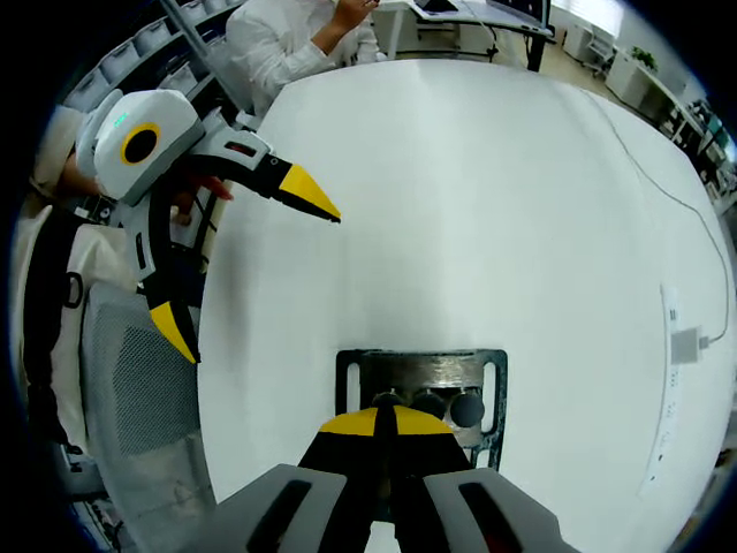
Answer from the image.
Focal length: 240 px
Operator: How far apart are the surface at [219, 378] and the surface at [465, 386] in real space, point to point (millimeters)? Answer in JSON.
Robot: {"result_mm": 242}
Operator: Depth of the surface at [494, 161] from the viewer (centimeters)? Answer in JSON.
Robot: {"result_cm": 22.2}
